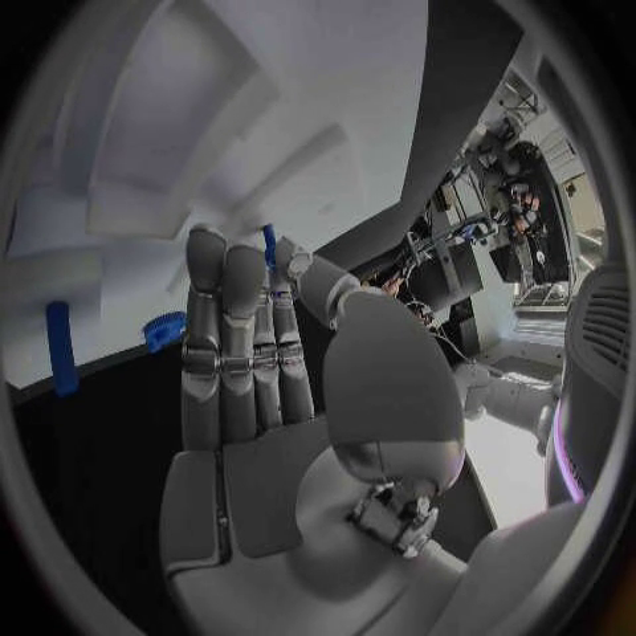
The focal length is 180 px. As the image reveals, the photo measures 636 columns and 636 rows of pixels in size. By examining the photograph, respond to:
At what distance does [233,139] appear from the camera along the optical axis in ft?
0.184

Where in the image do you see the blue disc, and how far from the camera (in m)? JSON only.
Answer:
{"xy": [166, 330], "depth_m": 0.180}

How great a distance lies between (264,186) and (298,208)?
4.0cm

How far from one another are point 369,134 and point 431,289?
45.88 inches

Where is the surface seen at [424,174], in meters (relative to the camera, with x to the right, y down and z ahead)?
(0.123, -0.127, 0.149)

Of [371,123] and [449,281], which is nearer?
[371,123]

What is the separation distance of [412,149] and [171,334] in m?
0.302

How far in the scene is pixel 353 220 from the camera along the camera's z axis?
199mm

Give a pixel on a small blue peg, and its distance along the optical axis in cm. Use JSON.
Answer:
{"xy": [270, 241], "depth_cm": 11.8}

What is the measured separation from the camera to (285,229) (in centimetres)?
14.6

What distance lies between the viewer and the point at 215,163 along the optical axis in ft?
0.202

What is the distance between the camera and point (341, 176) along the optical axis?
11.2 cm

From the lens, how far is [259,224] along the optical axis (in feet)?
0.390

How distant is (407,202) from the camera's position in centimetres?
21.3

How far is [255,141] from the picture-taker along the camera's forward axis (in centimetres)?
6.2

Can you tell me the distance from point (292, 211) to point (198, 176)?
0.242ft

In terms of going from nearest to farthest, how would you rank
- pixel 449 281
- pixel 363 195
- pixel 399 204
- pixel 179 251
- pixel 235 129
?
pixel 235 129
pixel 179 251
pixel 363 195
pixel 399 204
pixel 449 281

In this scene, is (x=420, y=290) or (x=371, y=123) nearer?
(x=371, y=123)

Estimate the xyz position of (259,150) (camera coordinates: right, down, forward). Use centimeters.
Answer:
(-2.5, -6.3, 6.7)
